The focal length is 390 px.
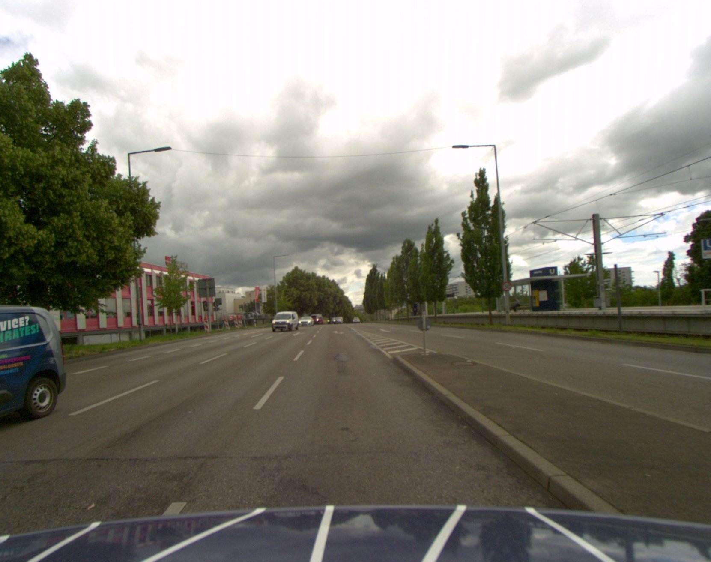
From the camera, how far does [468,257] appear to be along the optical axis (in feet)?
89.0

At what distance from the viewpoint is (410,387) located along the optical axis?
797cm

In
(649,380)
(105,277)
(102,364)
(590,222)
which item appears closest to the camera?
(649,380)

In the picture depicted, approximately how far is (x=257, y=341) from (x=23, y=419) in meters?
17.3

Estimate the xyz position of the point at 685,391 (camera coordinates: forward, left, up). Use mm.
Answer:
(7282, -5909, -2007)

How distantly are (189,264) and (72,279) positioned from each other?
41.0 metres

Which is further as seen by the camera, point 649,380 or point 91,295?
point 91,295

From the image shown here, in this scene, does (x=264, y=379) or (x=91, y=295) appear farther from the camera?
(x=91, y=295)

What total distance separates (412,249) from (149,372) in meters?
40.1

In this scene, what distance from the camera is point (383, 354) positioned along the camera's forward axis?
13520 millimetres

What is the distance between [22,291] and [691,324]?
29.9 m

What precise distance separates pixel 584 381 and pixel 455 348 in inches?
264

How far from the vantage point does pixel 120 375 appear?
1046cm

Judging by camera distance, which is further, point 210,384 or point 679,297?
point 679,297

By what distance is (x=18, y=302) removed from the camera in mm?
15572

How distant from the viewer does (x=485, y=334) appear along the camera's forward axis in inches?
853

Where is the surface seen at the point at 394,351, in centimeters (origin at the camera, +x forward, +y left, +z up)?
(1449, -139, -267)

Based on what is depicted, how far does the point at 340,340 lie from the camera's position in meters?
21.1

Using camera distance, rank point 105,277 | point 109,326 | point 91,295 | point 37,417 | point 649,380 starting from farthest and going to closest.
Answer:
point 109,326
point 105,277
point 91,295
point 649,380
point 37,417

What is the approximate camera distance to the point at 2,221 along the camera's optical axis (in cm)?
1149

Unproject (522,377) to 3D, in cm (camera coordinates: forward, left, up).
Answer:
(897, -375, -221)

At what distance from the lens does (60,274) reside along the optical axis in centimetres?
1486

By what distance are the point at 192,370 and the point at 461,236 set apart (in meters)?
22.7
